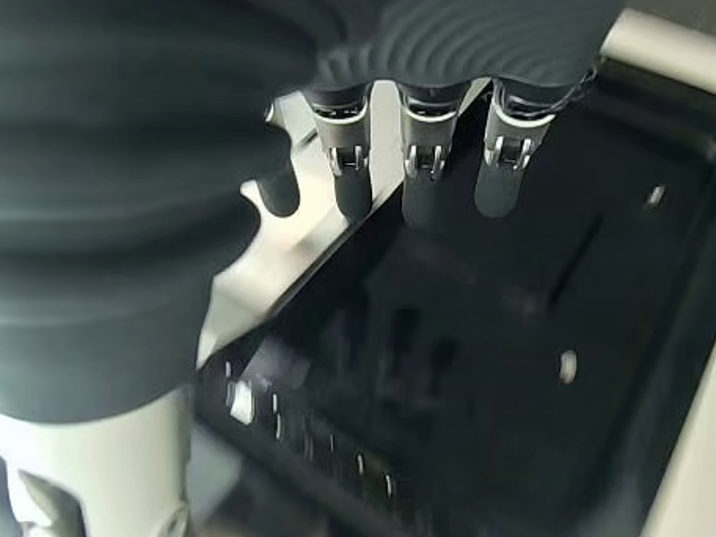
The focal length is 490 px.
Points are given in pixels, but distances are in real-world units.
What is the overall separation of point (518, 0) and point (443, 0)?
11mm

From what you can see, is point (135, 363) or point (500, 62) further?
point (500, 62)

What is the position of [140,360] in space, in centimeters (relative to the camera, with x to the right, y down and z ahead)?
(-2.7, 1.2, 6.3)

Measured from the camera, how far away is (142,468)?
2.91 inches

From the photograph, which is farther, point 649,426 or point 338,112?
point 649,426

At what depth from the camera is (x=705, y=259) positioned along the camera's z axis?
14.77 inches

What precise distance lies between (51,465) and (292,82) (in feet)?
0.196

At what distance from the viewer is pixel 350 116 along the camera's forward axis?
15.2cm

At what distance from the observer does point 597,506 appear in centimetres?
29.2

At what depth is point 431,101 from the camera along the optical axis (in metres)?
0.138

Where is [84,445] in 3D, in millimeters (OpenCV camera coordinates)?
(-36, 23, 66)

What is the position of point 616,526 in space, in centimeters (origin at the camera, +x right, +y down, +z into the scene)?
(15.3, 15.4, 28.6)

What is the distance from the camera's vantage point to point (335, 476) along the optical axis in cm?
30.1

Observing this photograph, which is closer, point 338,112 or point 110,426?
point 110,426

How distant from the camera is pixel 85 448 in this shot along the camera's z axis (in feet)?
0.219

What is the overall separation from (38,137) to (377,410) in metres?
0.299

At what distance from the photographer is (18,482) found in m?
0.069

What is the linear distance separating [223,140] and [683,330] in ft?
1.260

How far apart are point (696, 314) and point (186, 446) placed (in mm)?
384

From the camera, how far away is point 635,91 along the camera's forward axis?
46.2 cm

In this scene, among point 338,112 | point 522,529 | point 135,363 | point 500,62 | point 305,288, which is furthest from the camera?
point 305,288

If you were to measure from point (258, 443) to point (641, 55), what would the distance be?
0.500 m

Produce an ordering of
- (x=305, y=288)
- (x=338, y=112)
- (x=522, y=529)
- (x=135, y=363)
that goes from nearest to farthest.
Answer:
(x=135, y=363)
(x=338, y=112)
(x=522, y=529)
(x=305, y=288)
